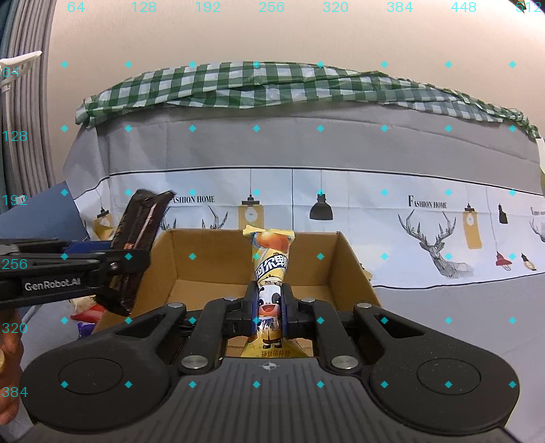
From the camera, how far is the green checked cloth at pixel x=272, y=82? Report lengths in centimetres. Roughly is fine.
55 centimeters
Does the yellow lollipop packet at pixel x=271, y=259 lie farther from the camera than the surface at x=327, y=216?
no
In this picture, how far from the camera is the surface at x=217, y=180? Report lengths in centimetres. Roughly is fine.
60 centimeters
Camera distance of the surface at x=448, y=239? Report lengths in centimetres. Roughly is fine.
56 centimeters
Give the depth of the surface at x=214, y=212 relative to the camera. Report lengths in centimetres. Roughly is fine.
61 centimeters
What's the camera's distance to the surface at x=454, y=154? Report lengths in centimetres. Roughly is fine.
57 centimeters
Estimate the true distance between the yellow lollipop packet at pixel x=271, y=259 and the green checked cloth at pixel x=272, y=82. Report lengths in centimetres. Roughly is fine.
55 centimeters
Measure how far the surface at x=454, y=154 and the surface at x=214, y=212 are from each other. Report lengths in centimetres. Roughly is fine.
69 centimeters
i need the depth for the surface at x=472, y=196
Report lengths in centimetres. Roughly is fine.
57 centimeters
